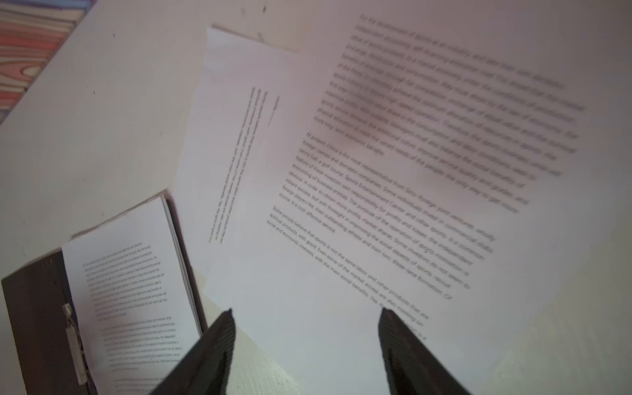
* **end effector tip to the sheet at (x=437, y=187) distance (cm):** 11.5
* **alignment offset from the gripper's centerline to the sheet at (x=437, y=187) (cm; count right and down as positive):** 8.8, -2.8
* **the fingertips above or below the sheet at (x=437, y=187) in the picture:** below
